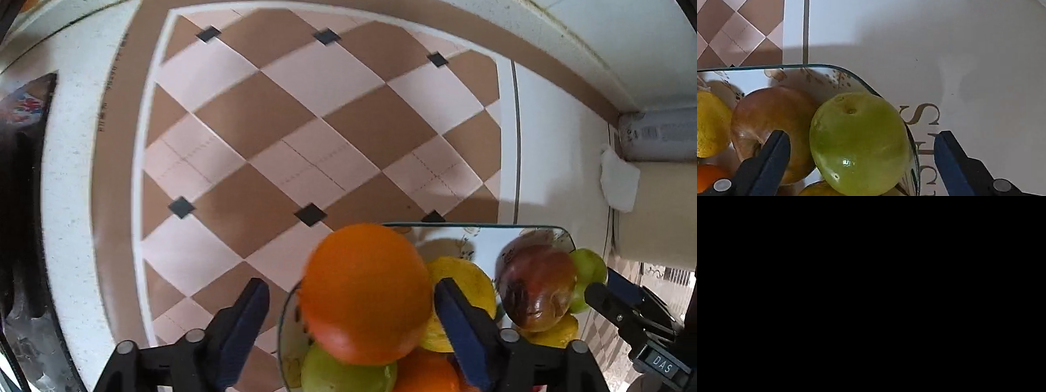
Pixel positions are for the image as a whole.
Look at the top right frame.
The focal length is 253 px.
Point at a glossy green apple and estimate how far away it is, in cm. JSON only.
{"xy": [861, 145], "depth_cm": 11.5}
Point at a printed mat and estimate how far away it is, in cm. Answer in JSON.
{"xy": [945, 21], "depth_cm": 16.8}
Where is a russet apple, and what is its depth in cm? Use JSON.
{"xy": [773, 118], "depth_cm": 13.2}
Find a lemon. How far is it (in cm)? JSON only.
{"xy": [704, 124], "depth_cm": 16.5}
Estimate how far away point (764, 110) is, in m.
0.13
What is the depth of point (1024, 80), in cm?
14.9
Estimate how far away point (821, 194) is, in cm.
13.1
